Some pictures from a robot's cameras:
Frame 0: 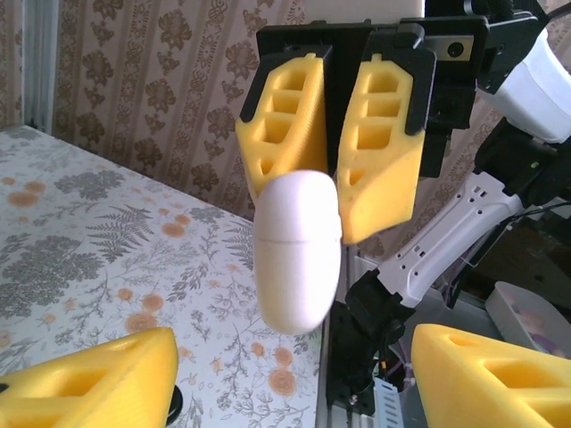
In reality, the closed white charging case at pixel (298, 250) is 2.3 centimeters wide.
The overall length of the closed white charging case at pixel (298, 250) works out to 4.3 centimeters.
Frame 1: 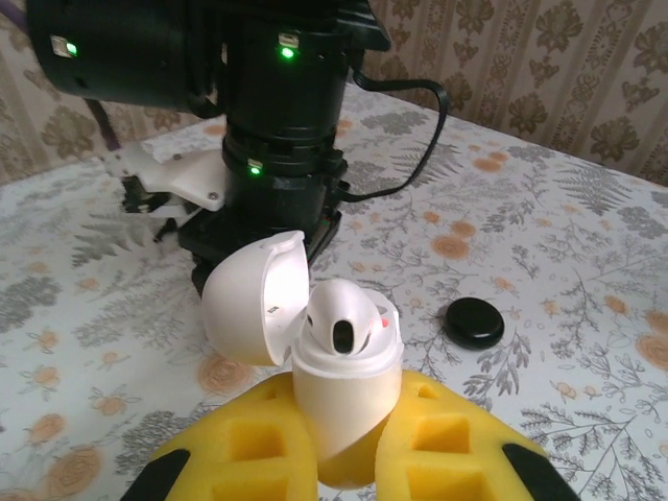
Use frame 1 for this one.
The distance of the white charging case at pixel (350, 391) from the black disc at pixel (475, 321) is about 28.9 centimeters.
